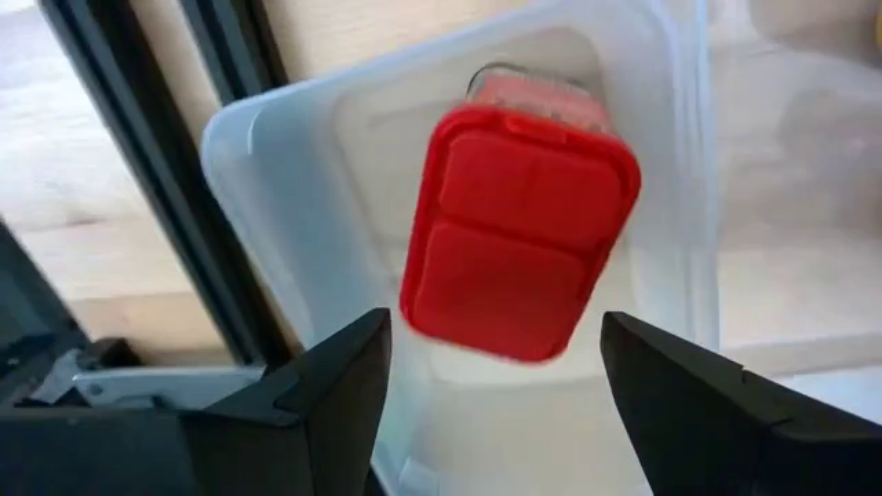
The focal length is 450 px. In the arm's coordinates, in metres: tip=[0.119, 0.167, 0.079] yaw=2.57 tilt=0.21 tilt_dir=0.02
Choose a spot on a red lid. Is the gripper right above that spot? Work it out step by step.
Red lid: at (516, 233)
Where the gripper would land: (489, 312)
Gap right in the picture ≈ 0.006 m
Gap up in the picture ≈ 0.023 m
Picture right, in the arm's axes = (cos(yaw), sin(yaw)) = (cos(2.57), sin(2.57)) = (-0.841, 0.541)
Picture up, in the arm's axes = (-sin(yaw), cos(yaw)) = (-0.541, -0.841)
Move = gap right * picture right + gap up * picture up = 0.006 * (-0.841, 0.541) + 0.023 * (-0.541, -0.841) = (-0.017, -0.016) m
New position = tip + move = (0.119, 0.167) + (-0.017, -0.016) = (0.102, 0.151) m
Length of the move = sqrt((-0.017)^2 + (-0.016)^2) = 0.023 m
Lined up (within 0.02 m)? 0.023 >= 0.02, so no
